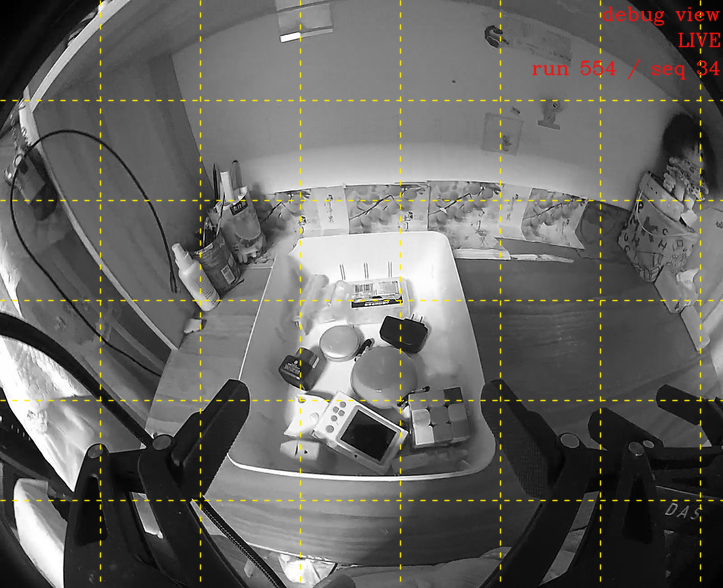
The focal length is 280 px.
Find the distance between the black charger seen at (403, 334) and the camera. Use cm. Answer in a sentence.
It's roughly 34.4 centimetres from the lens.
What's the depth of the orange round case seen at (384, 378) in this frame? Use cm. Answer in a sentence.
It's roughly 29.0 centimetres from the lens.
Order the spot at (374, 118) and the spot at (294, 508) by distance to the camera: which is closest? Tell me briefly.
the spot at (294, 508)
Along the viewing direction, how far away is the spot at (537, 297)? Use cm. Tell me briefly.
About 35.6 centimetres from the camera.
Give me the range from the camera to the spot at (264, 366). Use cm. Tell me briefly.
Estimated at 30.8 centimetres.
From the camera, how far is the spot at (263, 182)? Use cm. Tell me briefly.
45.5 centimetres or so.
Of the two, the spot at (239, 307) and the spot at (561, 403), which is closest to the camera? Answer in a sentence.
The spot at (561, 403) sits closer.
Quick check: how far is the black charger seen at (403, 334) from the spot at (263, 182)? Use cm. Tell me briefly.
Roughly 36.4 centimetres.
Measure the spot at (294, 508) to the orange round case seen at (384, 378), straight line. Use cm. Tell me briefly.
Close to 17.6 centimetres.
